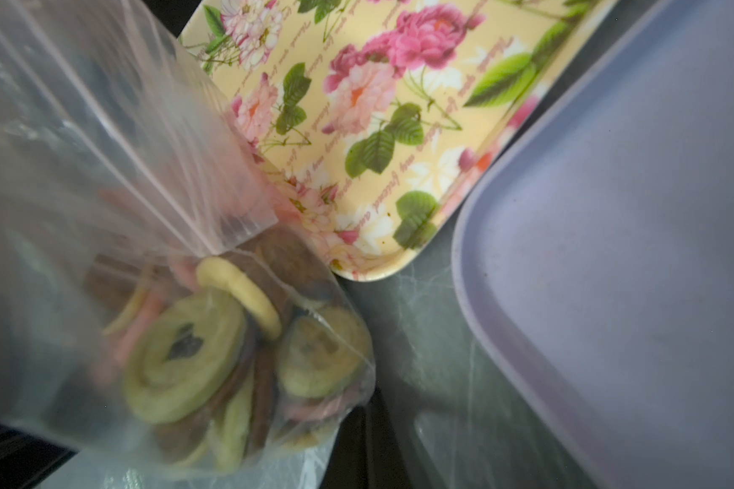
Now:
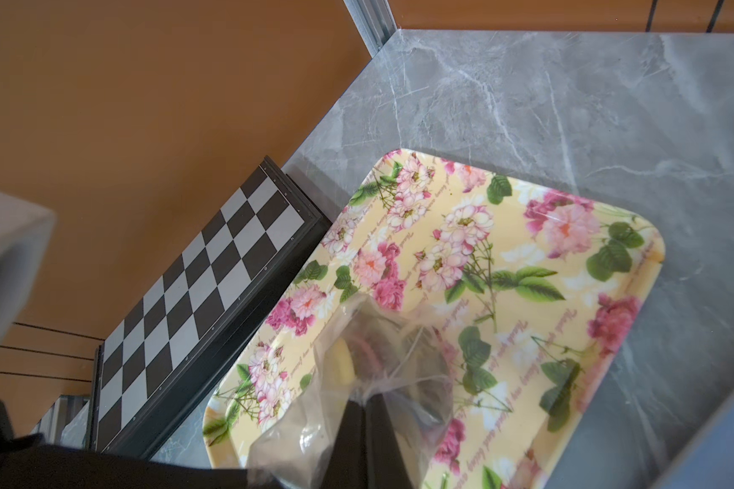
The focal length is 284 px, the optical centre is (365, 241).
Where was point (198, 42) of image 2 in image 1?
out of view
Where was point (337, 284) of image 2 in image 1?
out of view
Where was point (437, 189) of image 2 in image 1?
out of view
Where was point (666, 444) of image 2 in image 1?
out of view
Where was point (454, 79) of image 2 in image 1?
out of view
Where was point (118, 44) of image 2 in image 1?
out of view
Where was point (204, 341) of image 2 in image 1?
out of view
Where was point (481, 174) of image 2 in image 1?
out of view
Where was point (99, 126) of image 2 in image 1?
out of view
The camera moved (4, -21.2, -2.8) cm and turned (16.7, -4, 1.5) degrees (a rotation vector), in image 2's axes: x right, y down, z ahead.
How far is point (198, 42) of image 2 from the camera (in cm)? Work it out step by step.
Match in image 1: out of view, so can't triangulate
Estimated depth ≈ 34.8 cm
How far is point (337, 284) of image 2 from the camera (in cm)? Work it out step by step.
Match in image 1: out of view, so can't triangulate
Estimated depth ≈ 25.7 cm
